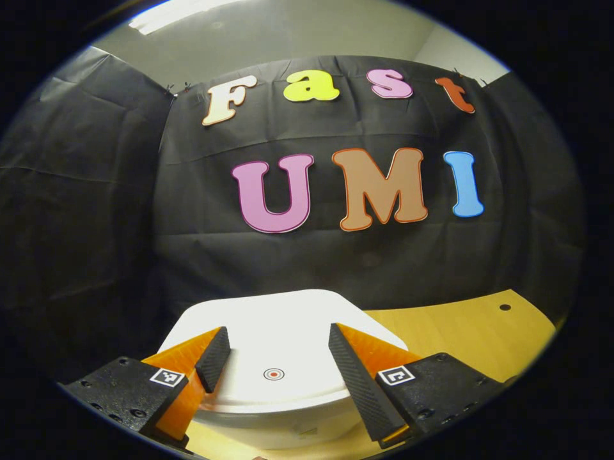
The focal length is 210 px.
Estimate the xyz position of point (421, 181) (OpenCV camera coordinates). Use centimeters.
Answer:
(41.3, -19.2, 62.0)

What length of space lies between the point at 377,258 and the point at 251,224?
0.464 meters

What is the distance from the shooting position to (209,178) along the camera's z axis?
70.3cm

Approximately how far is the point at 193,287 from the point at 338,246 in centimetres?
65.0

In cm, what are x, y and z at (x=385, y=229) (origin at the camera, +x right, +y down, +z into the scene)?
(27.1, -0.4, 65.4)

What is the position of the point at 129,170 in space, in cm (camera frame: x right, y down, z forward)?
(-66.9, -26.8, 52.0)

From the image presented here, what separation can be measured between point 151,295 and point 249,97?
1065 mm

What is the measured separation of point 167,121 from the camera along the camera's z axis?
712mm

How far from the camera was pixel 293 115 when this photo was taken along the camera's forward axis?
0.643 meters

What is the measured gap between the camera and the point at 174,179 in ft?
2.351

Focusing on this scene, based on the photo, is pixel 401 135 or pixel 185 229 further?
pixel 185 229

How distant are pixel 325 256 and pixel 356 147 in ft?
1.448

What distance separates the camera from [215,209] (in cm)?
71.3

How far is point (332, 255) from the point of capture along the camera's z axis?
2.222 ft

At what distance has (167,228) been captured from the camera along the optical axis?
2.423 feet

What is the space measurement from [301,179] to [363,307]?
0.572 metres

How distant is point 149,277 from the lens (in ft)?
2.133

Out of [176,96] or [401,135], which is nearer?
[401,135]

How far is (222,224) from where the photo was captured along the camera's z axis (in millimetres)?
715

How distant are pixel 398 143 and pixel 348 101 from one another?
0.260 metres
